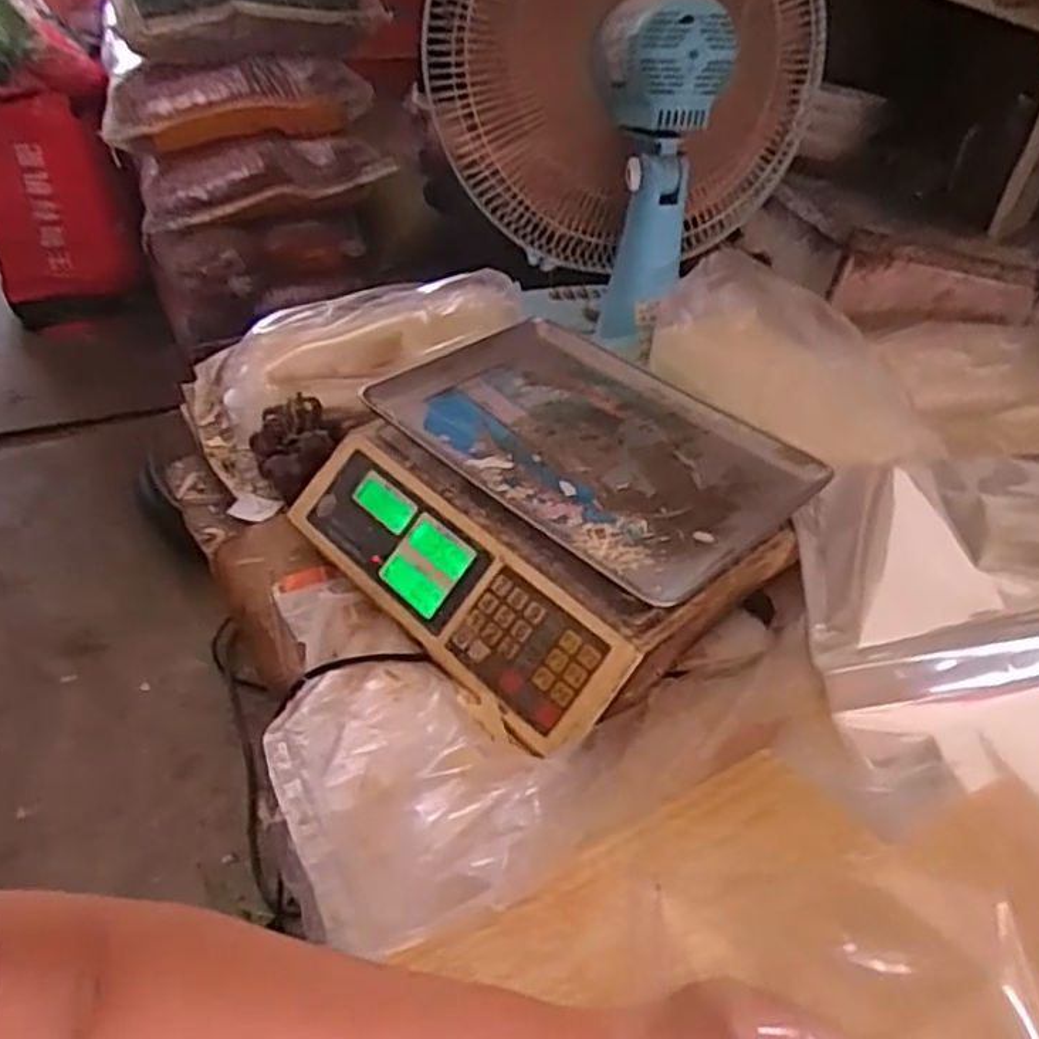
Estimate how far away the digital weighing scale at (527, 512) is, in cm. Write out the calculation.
Opposite edges: (368, 384), (668, 673)
Physical size: about 34.9 cm
Apparent size = sqrt((668 - 368)^2 + (673 - 384)^2) = 417 px
Focal length: about 860 px
Distance = focal length * physical size / apparent size = 860 * 34.9 / 417 = 72.0 cm
